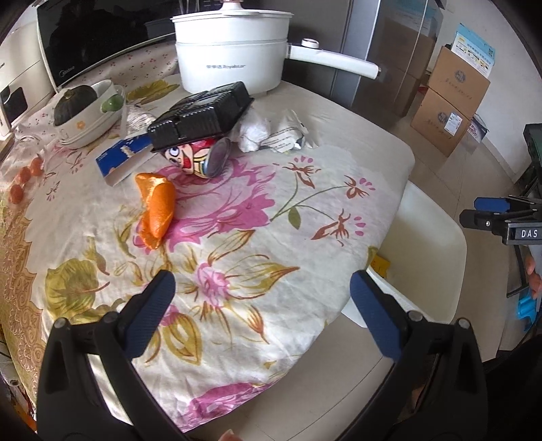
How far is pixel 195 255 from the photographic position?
0.190m

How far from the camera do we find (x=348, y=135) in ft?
1.000

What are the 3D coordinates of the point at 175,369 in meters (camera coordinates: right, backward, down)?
(-0.074, -0.131, 0.134)

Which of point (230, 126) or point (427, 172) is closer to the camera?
point (230, 126)

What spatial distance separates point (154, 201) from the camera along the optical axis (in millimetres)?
189

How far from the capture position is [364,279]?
0.092 m

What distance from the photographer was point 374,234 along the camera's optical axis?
0.671 feet

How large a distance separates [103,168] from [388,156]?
1.383 ft

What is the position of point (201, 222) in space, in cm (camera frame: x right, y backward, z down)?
(-6.1, -20.6, 0.9)

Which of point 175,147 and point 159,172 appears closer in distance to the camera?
point 175,147

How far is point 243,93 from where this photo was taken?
22.7 centimetres

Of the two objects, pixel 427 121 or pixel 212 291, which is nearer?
pixel 212 291

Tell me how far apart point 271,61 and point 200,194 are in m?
0.277

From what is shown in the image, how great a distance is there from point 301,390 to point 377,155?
505mm

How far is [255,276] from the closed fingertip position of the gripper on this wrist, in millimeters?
52

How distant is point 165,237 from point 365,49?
1.737 ft

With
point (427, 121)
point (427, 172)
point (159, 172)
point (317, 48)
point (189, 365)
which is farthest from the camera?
point (427, 121)

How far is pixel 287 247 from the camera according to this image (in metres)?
0.195

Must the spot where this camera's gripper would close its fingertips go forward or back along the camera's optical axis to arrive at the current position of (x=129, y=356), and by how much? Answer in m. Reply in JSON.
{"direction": "back", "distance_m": 0.077}

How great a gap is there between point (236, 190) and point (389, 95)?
71.1cm

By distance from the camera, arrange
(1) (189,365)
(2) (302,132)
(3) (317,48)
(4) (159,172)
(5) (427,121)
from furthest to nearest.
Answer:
(5) (427,121) > (3) (317,48) > (2) (302,132) > (4) (159,172) > (1) (189,365)

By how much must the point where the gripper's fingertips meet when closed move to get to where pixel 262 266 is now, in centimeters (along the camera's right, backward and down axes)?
(0.1, -5.3, 1.2)

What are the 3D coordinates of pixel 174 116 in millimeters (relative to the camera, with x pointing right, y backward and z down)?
(-93, -191, -103)

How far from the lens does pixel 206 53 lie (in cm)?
25.9

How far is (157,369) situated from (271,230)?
0.577ft

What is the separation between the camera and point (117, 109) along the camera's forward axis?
0.820 feet

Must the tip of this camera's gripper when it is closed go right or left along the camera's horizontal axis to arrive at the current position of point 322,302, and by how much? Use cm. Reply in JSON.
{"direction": "right", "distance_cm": 5.4}
